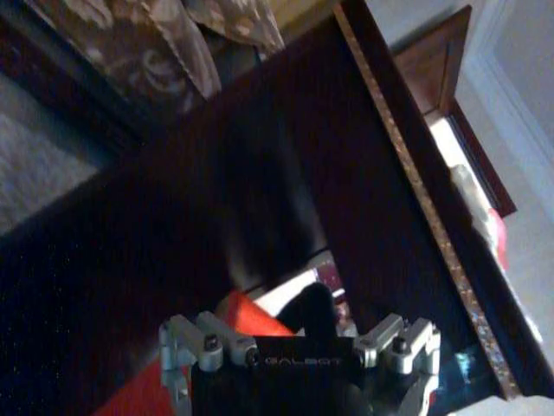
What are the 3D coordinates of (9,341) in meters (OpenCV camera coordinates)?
(-0.442, 0.160, 0.456)

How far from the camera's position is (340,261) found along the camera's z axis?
0.376 m

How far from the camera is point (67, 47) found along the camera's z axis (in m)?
0.694

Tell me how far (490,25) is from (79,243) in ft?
8.728

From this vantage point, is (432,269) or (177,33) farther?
(177,33)

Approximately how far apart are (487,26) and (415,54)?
0.804 metres

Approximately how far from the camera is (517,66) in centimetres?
193.1

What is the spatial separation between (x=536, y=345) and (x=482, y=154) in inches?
84.57

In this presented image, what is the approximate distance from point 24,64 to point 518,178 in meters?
2.510

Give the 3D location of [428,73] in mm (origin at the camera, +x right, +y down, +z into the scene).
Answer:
(1017, -711, 1935)

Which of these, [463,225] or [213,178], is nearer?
[463,225]

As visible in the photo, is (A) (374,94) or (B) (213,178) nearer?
(A) (374,94)

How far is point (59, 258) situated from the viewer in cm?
48.0

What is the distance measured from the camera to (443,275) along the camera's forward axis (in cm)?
34.1

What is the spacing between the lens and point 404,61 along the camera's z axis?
1775 millimetres

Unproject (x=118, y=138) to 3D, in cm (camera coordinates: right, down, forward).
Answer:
(-55.2, -18.4, 94.6)

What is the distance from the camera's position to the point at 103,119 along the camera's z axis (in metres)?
0.870

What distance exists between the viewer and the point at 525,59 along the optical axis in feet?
6.091

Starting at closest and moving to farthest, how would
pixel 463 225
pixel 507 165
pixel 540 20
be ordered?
pixel 463 225
pixel 540 20
pixel 507 165

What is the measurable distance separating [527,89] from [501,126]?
0.216 meters

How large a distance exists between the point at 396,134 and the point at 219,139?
0.909 feet

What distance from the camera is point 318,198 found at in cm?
40.4

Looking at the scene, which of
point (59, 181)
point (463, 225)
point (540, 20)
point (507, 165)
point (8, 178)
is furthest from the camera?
point (507, 165)
